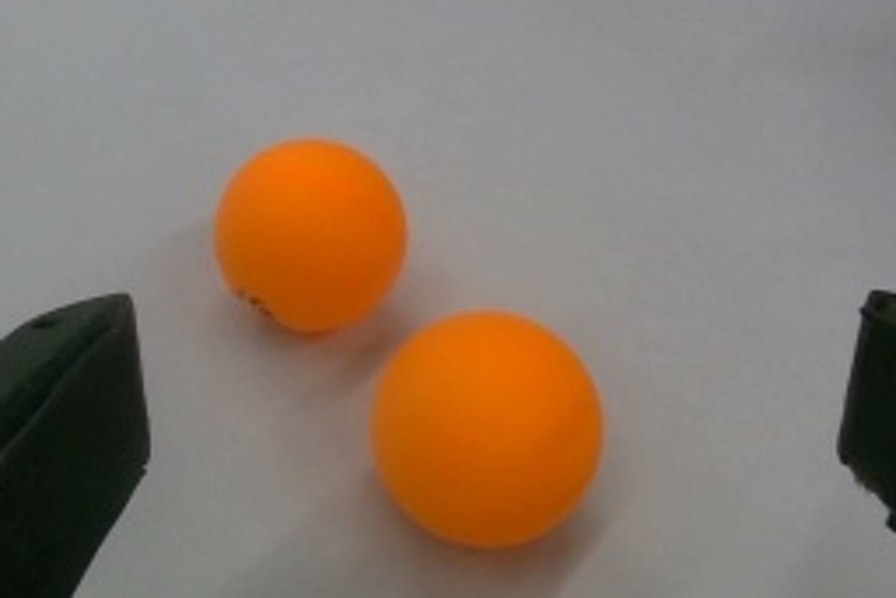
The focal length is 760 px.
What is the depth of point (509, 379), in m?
0.121
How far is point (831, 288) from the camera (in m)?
0.202
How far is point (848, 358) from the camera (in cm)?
18.6
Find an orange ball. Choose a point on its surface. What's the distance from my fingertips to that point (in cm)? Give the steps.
Where the fingertips would meet: at (478, 326), depth ≈ 11.4 cm
Orange ball: at (488, 410), depth ≈ 11.9 cm
Forward = object depth - fingertip depth = 11.9 - 11.4 = 0.5 cm
Right of the fingertips ≈ 0.2 cm
Down from the fingertips ≈ 1.4 cm
Total distance = √(forward² + right² + down²) = √(0.5² + 0.2² + 1.4²) = 1.5 cm
